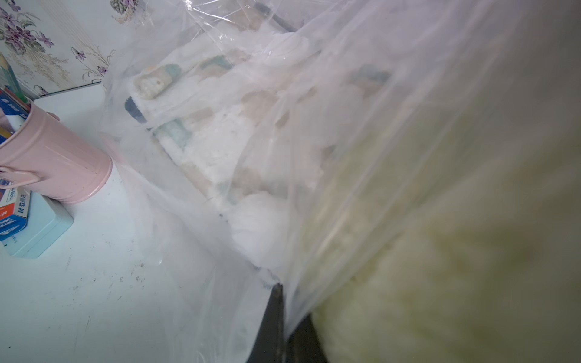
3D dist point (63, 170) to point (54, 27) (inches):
12
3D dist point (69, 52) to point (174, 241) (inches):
18
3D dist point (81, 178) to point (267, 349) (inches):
15
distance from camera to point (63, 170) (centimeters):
27
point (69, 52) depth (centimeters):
41
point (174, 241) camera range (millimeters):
268
